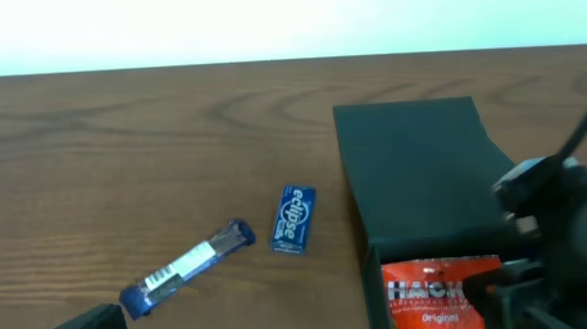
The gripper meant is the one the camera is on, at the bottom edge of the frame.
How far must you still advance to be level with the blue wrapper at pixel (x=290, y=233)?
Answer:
12.2 inches more.
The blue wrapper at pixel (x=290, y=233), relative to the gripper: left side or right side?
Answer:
Left for the blue wrapper at pixel (x=290, y=233).
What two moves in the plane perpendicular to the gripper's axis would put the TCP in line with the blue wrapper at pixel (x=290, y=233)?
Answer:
Move 1.1 inches to the left and 7.0 inches down.
